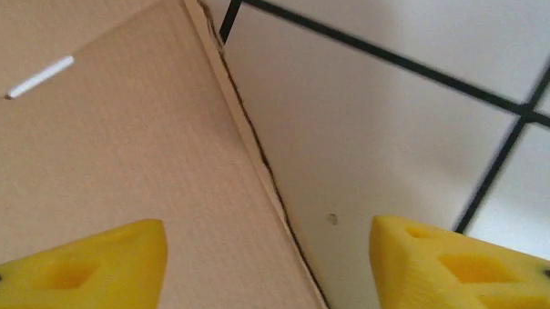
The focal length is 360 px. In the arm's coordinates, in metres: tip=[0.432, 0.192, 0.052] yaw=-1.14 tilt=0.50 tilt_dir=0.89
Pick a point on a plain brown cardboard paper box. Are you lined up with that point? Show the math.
Plain brown cardboard paper box: at (136, 134)
Spot straight below the gripper: (289, 197)
Gap right in the picture ≈ -0.061 m
Gap up in the picture ≈ 0.023 m
Picture right, in the arm's axes = (cos(yaw), sin(yaw)) = (cos(-1.14), sin(-1.14)) = (0.418, -0.909)
Picture up, in the arm's axes = (-sin(yaw), cos(yaw)) = (0.909, 0.418)
Move = gap right × picture right + gap up × picture up = -0.061 × (0.418, -0.909) + 0.023 × (0.909, 0.418) = (-0.005, 0.065) m
Target = tip + move = (0.432, 0.192) + (-0.005, 0.065) = (0.427, 0.257) m
Length of the move = √((-0.005)² + 0.065²) = 0.065 m
Lined up (within 0.02 m)? 0.065 ≥ 0.02, so no
